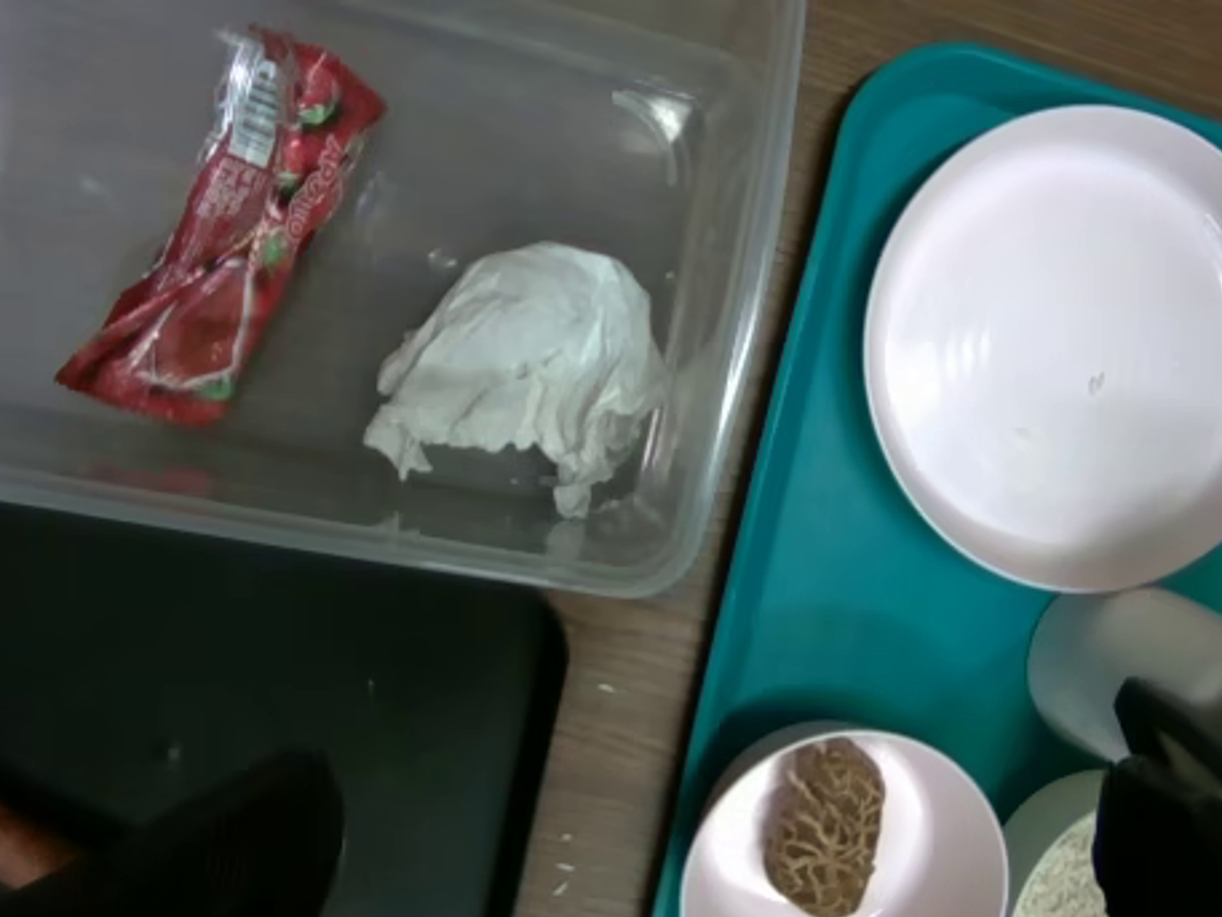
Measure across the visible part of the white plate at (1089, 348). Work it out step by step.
Real span ≈ 18.8 cm
Edge pixels: (1086, 108), (1086, 589)
Apparent span = 589 - 108 = 481 px
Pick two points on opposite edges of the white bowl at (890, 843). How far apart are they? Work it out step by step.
Real span ≈ 11.4 cm
Edge pixels: (693, 843), (1004, 843)
Apparent span = 1004 - 693 = 311 px
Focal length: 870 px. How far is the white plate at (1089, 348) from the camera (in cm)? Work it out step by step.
Depth = focal length × real span / apparent span = 870 × 18.8 / 481 = 34.0 cm
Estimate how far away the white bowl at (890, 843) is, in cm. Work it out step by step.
Depth = focal length × real span / apparent span = 870 × 11.4 / 311 = 31.9 cm
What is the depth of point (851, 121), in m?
0.327
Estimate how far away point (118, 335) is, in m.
0.272
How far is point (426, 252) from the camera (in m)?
0.315
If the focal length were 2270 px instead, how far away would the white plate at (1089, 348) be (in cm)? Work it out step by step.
Depth = focal length × real span / apparent span = 2270 × 18.8 / 481 = 88.7 cm
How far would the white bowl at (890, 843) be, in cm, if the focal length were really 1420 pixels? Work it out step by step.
Depth = focal length × real span / apparent span = 1420 × 11.4 / 311 = 52.1 cm
